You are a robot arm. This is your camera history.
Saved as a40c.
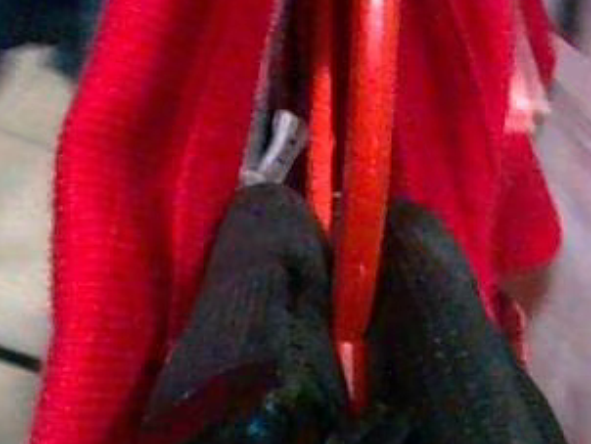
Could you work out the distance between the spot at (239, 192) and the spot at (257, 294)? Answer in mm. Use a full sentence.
The straight-line distance between the spot at (239, 192) and the spot at (257, 294) is 25mm.
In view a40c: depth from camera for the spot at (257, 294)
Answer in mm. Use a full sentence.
From where the picture was taken, the spot at (257, 294) is about 67mm away.
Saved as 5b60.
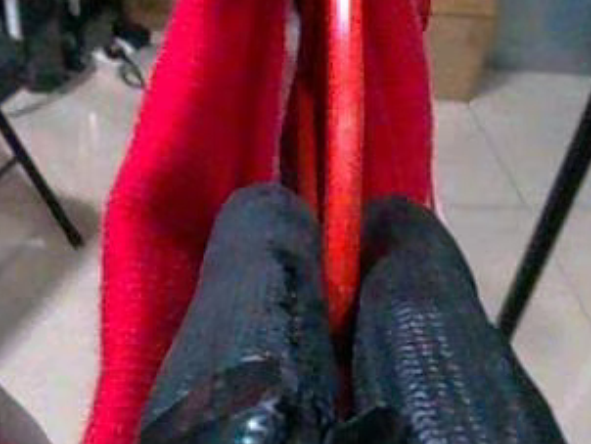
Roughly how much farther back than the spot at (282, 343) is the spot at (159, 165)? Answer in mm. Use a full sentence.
In this image, the spot at (159, 165) is behind the spot at (282, 343) by roughly 42mm.
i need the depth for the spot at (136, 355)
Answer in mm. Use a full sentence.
The distance between the camera and the spot at (136, 355) comes out to 98mm.
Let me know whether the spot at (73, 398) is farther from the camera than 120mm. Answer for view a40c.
no
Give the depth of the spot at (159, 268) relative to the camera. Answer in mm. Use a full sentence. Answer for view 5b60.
The spot at (159, 268) sits 104mm from the camera.
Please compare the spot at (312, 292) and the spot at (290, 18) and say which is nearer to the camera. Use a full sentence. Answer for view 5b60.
In the comparison between the spot at (312, 292) and the spot at (290, 18), the closer to the camera is the spot at (312, 292).
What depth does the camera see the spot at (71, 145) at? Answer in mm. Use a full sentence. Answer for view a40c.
Measured from the camera, the spot at (71, 145) is 80mm away.
